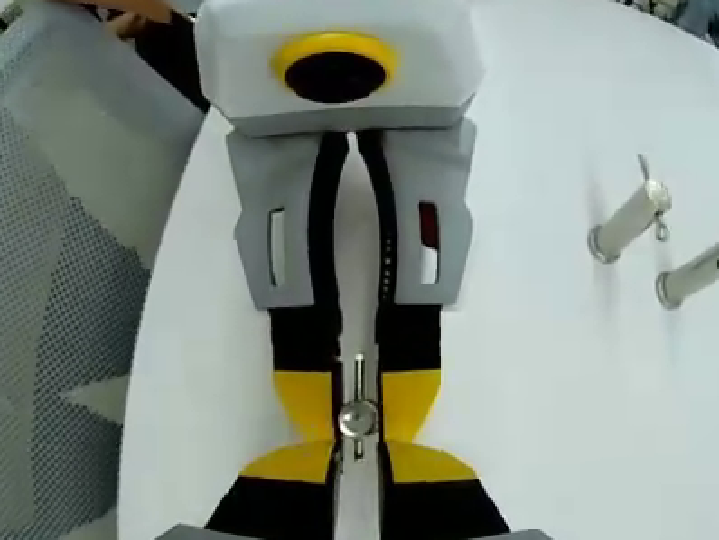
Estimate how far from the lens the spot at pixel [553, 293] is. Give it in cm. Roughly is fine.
It's roughly 20 cm from the lens.
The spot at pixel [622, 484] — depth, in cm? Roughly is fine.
I'd say 15 cm.
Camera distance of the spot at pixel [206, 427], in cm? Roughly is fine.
18 cm, roughly.
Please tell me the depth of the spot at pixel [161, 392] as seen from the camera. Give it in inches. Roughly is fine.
I'd say 7 in.
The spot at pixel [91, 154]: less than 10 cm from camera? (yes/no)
No.
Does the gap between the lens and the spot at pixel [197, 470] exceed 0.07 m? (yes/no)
Yes.
